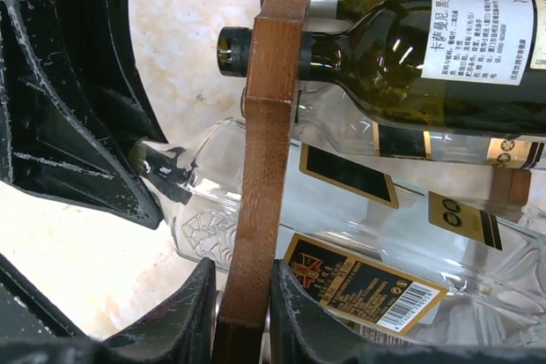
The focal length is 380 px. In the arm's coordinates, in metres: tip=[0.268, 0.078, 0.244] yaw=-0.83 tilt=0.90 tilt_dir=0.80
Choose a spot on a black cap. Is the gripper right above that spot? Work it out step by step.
Black cap: pixel (234, 37)
Where the gripper would land: (244, 266)
Error right in the picture ≈ -0.013 m
Error up in the picture ≈ 0.127 m
Picture right, in the arm's axes = (cos(yaw), sin(yaw)) = (cos(-0.83), sin(-0.83)) = (0.675, -0.738)
Picture up, in the arm's axes = (-sin(yaw), cos(yaw)) = (0.738, 0.675)
Move = error right × picture right + error up × picture up = -0.013 × (0.675, -0.738) + 0.127 × (0.738, 0.675) = (0.085, 0.095) m
Target = tip + move = (0.268, 0.078) + (0.085, 0.095) = (0.353, 0.173) m
Length of the move = √(0.085² + 0.095²) = 0.127 m
Lined up (within 0.02 m)? 0.127 ≥ 0.02, so no
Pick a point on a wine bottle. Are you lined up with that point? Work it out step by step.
Wine bottle: pixel (330, 119)
Where the gripper would land: (244, 266)
Error right in the picture ≈ 0.056 m
Error up in the picture ≈ 0.101 m
Picture right, in the arm's axes = (cos(yaw), sin(yaw)) = (cos(-0.83), sin(-0.83)) = (0.675, -0.738)
Picture up, in the arm's axes = (-sin(yaw), cos(yaw)) = (0.738, 0.675)
Move = error right × picture right + error up × picture up = 0.056 × (0.675, -0.738) + 0.101 × (0.738, 0.675) = (0.112, 0.027) m
Target = tip + move = (0.268, 0.078) + (0.112, 0.027) = (0.380, 0.105) m
Length of the move = √(0.112² + 0.027²) = 0.115 m
Lined up (within 0.02 m)? 0.115 ≥ 0.02, so no
